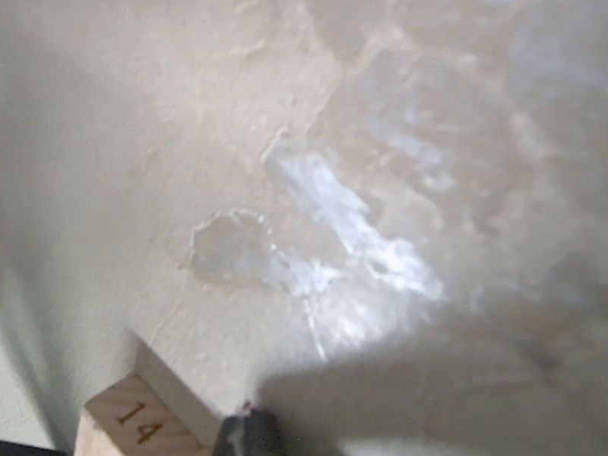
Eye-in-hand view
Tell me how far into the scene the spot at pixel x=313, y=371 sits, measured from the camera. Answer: about 93 millimeters
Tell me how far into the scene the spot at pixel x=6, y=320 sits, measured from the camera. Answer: about 161 millimeters
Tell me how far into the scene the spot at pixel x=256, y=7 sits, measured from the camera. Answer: about 80 millimeters
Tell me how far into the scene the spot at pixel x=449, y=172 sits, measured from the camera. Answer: about 71 millimeters
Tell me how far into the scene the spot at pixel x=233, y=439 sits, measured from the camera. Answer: about 89 millimeters
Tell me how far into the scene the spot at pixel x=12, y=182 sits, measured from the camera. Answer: about 140 millimeters
